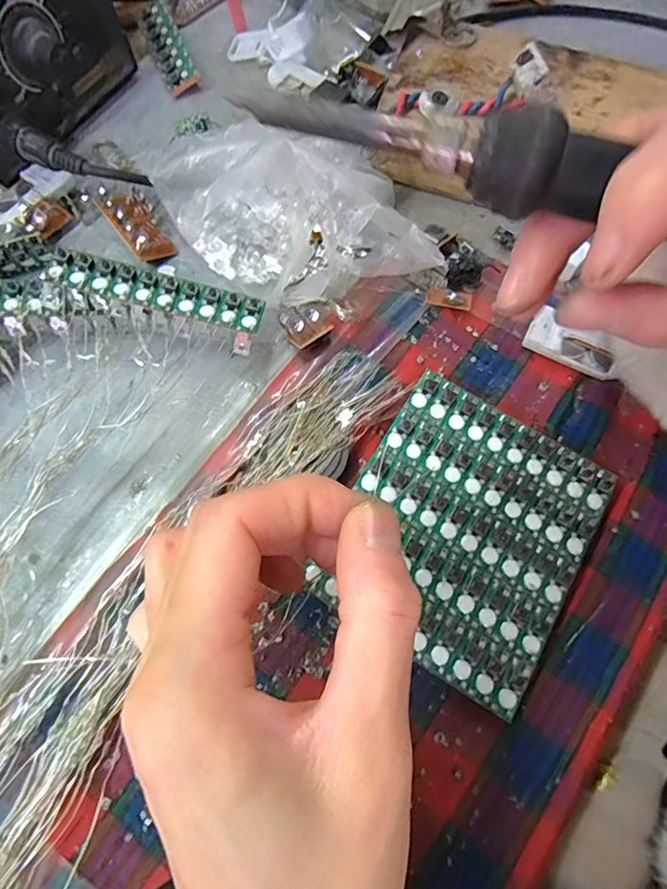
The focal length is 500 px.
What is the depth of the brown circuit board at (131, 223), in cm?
25.9
